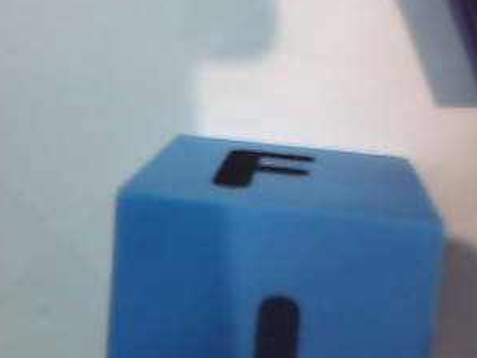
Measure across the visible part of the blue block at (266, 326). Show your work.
Real span ~ 4.9 cm
Endpoints: (111, 311), (429, 343)
Apparent span = sqrt((429 - 111)**2 + (343 - 311)**2) = 320 px
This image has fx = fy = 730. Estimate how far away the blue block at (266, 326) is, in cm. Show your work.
Distance = focal length * real span / apparent span = 730 * 4.9 / 320 = 11.2 cm
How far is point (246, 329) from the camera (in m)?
0.11
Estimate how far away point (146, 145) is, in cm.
16.0
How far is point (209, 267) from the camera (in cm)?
11.0
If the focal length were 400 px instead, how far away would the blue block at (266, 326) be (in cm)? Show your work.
Distance = focal length * real span / apparent span = 400 * 4.9 / 320 = 6.1 cm
